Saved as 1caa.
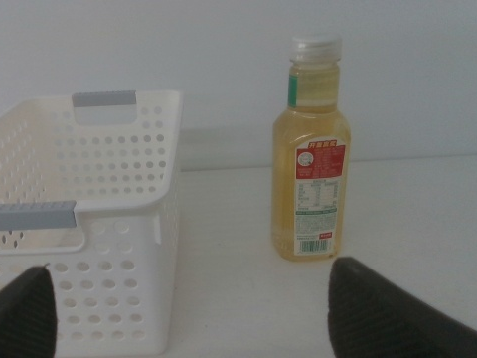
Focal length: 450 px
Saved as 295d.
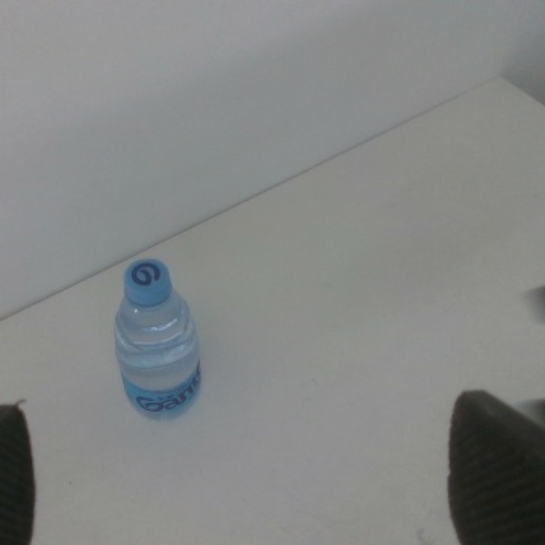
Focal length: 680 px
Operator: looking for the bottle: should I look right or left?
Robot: left
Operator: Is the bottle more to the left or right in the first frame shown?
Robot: right
